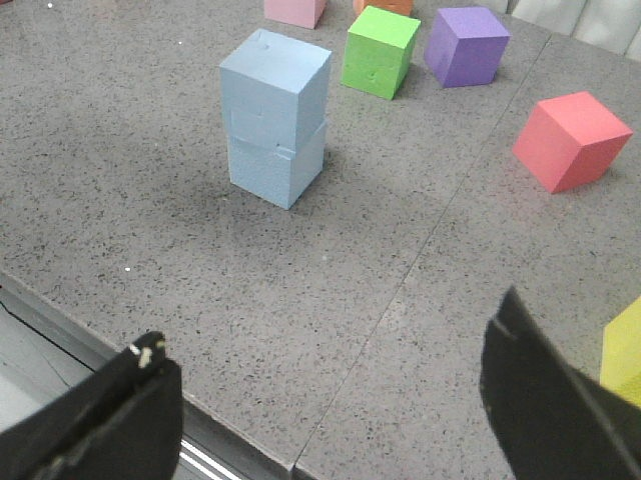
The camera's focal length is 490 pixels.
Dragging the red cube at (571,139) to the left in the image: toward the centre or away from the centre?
toward the centre
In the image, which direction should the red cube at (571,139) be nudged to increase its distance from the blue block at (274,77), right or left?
right
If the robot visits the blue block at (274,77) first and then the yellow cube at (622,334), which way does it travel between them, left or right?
right
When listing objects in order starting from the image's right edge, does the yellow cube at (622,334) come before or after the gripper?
before
